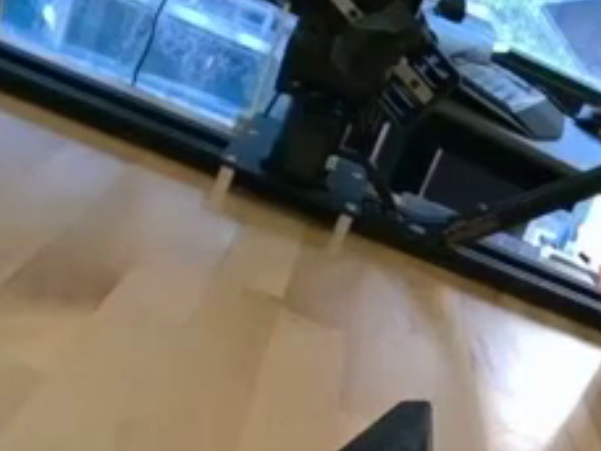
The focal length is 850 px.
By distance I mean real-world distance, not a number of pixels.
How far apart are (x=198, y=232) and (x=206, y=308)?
0.392 feet

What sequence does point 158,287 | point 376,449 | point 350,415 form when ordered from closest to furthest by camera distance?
1. point 376,449
2. point 350,415
3. point 158,287

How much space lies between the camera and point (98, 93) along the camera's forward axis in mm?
819

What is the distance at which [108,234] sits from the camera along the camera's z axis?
1.934ft

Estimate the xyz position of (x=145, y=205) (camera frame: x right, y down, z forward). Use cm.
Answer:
(-10.9, -1.3, 65.6)

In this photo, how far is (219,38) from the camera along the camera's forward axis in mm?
3027

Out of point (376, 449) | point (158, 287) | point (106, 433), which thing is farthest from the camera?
point (158, 287)

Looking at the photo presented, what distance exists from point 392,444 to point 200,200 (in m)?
0.63

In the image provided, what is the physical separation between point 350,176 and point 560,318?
0.24 metres

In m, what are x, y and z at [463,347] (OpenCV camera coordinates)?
(0.124, 0.093, 0.633)

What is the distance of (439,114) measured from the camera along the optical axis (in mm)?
1242

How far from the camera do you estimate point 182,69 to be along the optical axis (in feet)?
10.18

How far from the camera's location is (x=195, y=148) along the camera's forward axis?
0.77 m

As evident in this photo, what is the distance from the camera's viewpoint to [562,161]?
1205 millimetres

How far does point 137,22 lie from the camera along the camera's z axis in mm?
3397

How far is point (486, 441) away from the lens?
511 millimetres

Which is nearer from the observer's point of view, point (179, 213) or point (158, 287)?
point (158, 287)

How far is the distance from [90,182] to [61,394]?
27.3cm

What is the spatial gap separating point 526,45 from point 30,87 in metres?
3.13

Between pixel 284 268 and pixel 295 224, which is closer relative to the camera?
pixel 284 268

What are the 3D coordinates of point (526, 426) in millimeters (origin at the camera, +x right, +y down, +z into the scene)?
(151, 135, 547)

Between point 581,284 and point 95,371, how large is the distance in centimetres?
54.8

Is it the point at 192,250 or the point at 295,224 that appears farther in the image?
the point at 295,224
